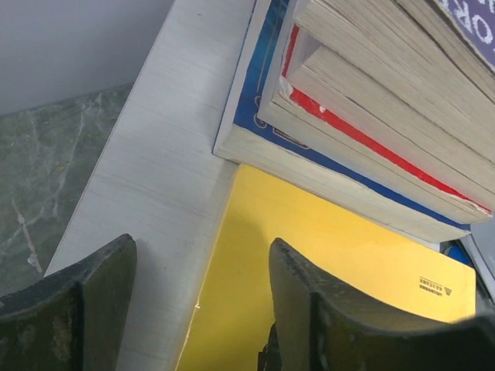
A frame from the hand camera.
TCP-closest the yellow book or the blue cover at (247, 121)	The blue cover.
